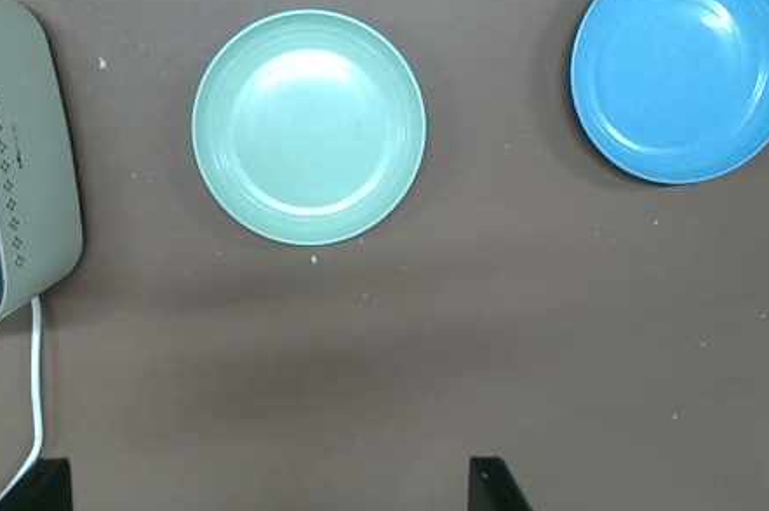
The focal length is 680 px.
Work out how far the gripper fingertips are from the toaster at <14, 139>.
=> 38.9 cm
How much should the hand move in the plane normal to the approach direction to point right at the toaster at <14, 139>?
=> left: 20.3 cm and up: 9.0 cm
